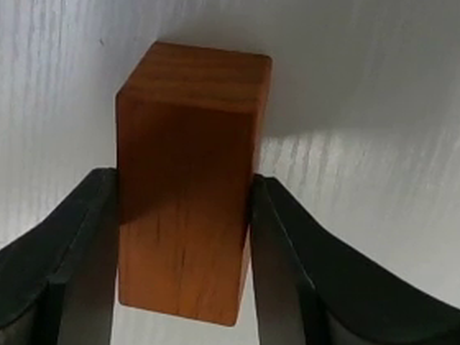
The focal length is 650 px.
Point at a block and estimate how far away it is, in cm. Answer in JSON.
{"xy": [189, 105], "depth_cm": 12.5}
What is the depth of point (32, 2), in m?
0.159
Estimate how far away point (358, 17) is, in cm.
14.3
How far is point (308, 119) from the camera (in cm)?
15.7
